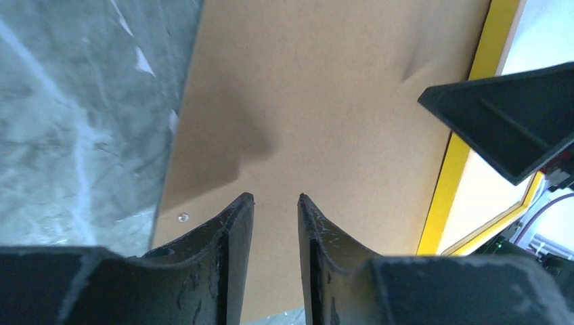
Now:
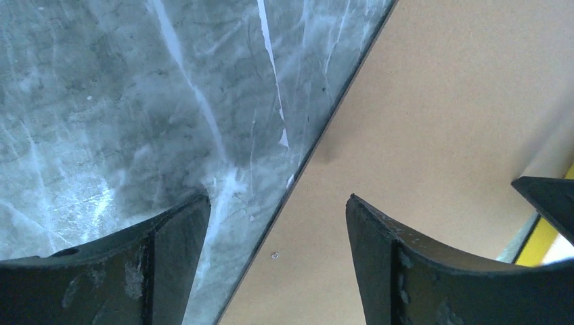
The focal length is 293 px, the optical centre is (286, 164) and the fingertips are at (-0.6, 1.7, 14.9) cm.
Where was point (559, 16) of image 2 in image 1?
out of view
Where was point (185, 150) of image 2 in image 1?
out of view
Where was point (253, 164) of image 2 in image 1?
[109, 102]
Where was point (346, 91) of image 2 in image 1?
out of view
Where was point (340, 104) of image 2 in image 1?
[205, 8]
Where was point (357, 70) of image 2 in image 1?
out of view
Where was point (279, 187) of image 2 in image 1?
[160, 129]
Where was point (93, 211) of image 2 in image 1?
out of view
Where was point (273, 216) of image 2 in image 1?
[164, 168]
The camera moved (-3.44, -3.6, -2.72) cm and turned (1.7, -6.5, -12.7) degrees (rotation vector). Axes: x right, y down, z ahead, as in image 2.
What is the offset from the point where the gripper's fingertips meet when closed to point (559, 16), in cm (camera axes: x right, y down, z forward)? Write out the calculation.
Same point in image 1: out of view, so can't triangulate
Depth ≈ 19.5 cm
Right of the camera = (x - centre x) · depth / focal length = (559 - 286) · 19.5 / 293 = 18.2 cm
Down from the camera = (y - centre y) · depth / focal length = (16 - 164) · 19.5 / 293 = -9.8 cm
Offset = (right, down, depth) - fingertips = (18.2, -9.8, 19.5) - (-0.6, 1.7, 14.9) = (18.8, -11.5, 4.6) cm
Between the fingers? no
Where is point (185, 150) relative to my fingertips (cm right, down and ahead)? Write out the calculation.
Same point in image 1: out of view, so can't triangulate
Depth ≈ 13.6 cm
Right of the camera = (x - centre x) · depth / focal length = (185 - 286) · 13.6 / 293 = -4.7 cm
Down from the camera = (y - centre y) · depth / focal length = (150 - 164) · 13.6 / 293 = -0.6 cm
Offset = (right, down, depth) - fingertips = (-4.7, -0.6, 13.6) - (-0.6, 1.7, 14.9) = (-4.1, -2.3, -1.3) cm
Between the fingers? no
